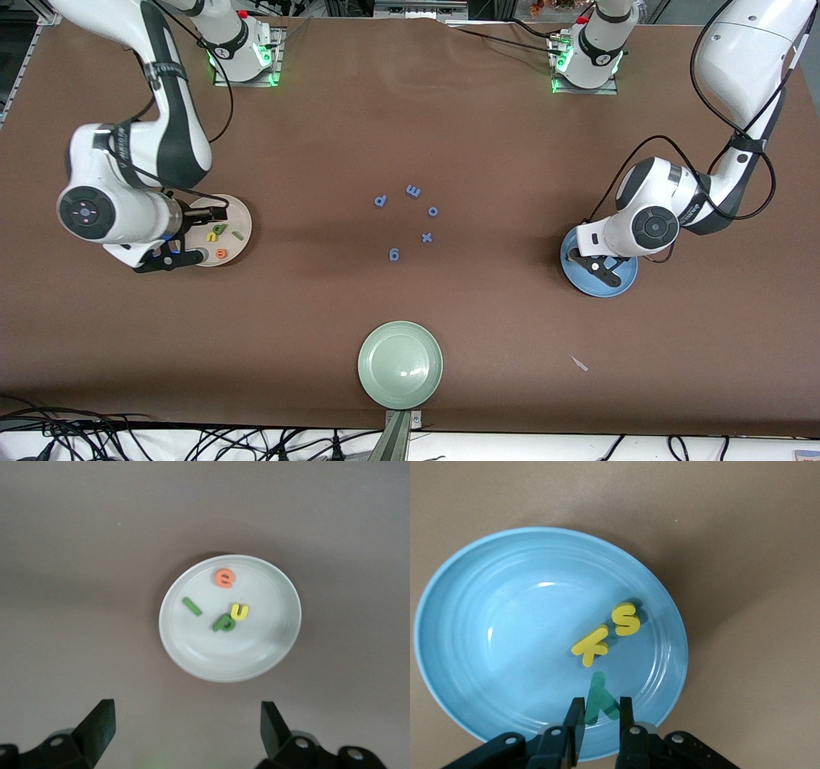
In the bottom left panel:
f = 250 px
fingers to the beige plate at column 269, row 653 forward along the gripper's axis: 21.7 cm.
the beige plate at column 269, row 653 side relative to gripper (left/right): Right.
